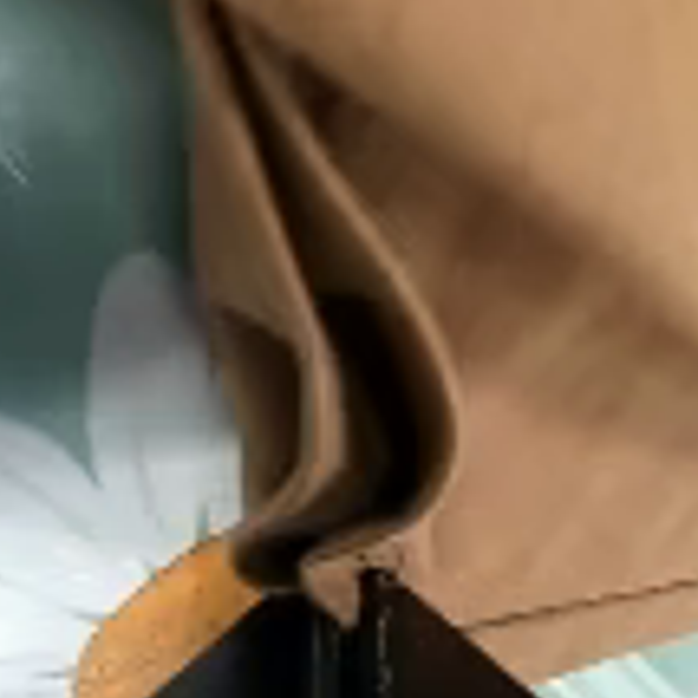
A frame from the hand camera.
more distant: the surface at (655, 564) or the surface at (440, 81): The surface at (655, 564).
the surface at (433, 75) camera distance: 6 in.
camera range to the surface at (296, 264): 6 in.
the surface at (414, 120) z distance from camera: 6 in.
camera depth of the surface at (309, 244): 6 in.
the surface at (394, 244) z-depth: 7 in.
